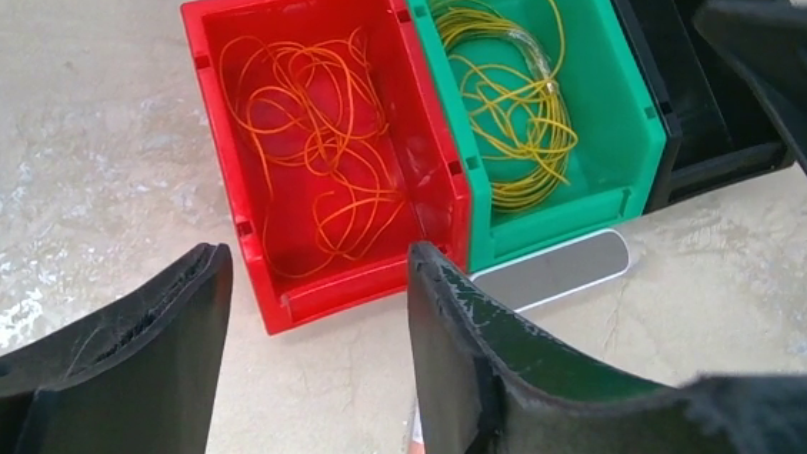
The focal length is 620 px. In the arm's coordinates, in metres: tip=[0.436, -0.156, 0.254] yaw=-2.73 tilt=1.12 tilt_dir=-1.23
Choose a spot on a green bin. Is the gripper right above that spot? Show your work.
Green bin: at (610, 107)
Going straight down, the gripper lands at: (282, 297)
Offset right in the picture ≈ 0.192 m
Offset up in the picture ≈ 0.113 m
Picture right, in the arm's axes = (cos(yaw), sin(yaw)) = (cos(-2.73), sin(-2.73)) = (-0.916, -0.400)
Picture up, in the arm's axes = (-sin(yaw), cos(yaw)) = (0.400, -0.916)
Move = offset right * picture right + offset up * picture up = 0.192 * (-0.916, -0.400) + 0.113 * (0.400, -0.916) = (-0.131, -0.180) m
Goal = tip + move = (0.436, -0.156) + (-0.131, -0.180) = (0.305, -0.336) m
Distance to move = sqrt((-0.131)^2 + (-0.180)^2) = 0.223 m
Lined up (within 0.02 m)? 0.223 >= 0.02, so no
